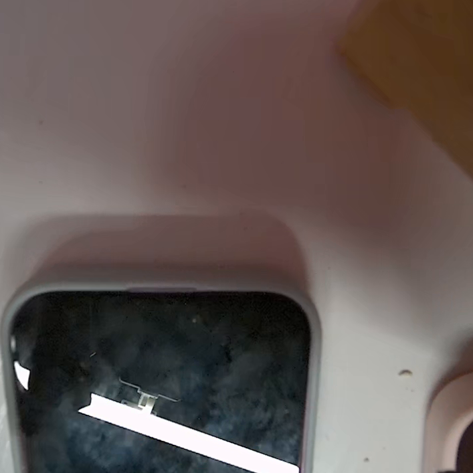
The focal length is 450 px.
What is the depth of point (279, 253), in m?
0.114
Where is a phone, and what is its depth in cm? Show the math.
Location: (162, 381)
Edges: (19, 464), (308, 464)
Size in pixels = 308 - 19 = 289 px
True size: about 7.8 cm
Distance = focal length * true size / size in pixels = 450 * 7.8 / 289 = 12.1 cm
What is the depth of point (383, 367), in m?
0.124
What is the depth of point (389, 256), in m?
0.116
